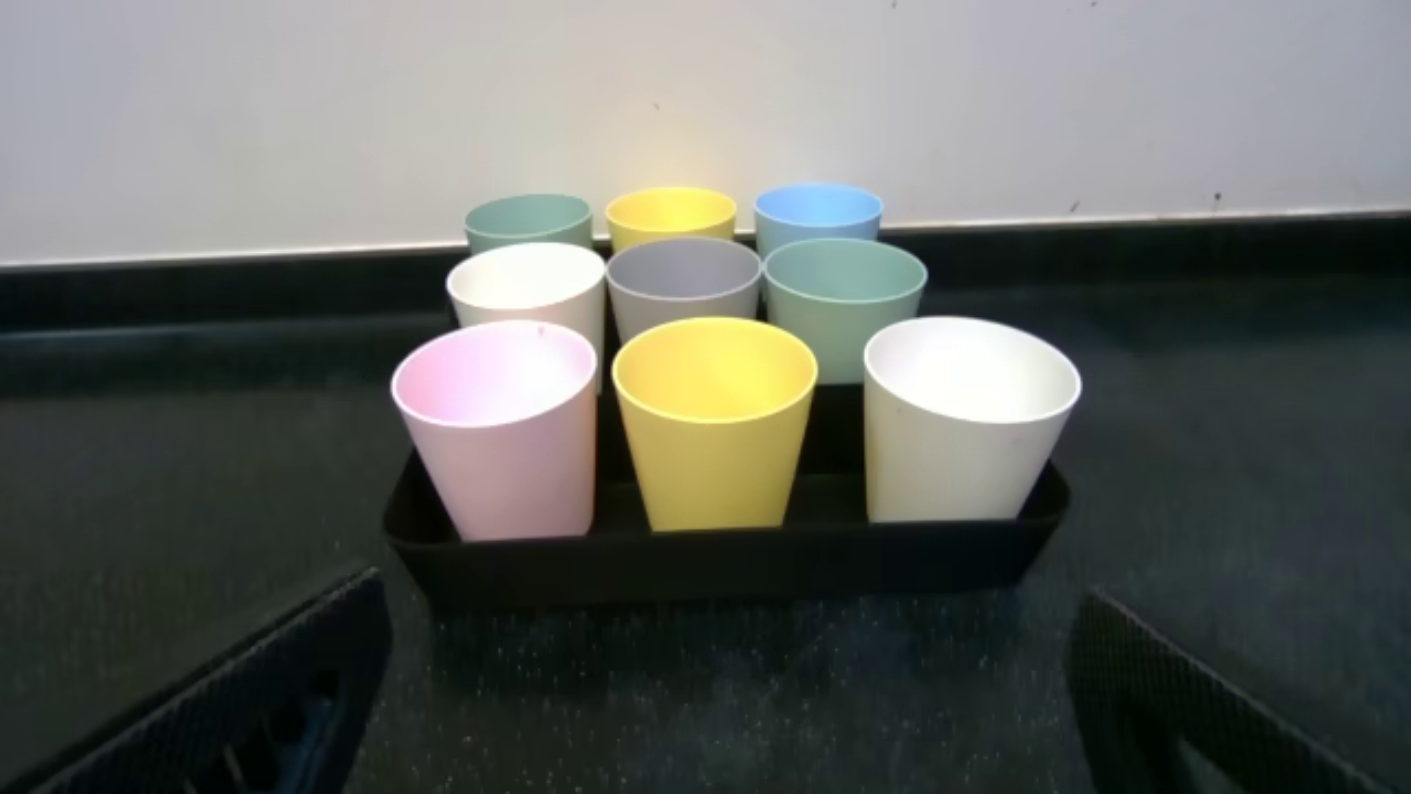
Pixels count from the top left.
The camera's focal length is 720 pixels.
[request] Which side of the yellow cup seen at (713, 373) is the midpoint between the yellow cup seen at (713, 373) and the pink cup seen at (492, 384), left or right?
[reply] left
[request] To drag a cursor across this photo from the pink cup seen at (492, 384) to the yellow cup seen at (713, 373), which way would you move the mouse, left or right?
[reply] right
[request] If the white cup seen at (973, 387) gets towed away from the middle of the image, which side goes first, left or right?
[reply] right
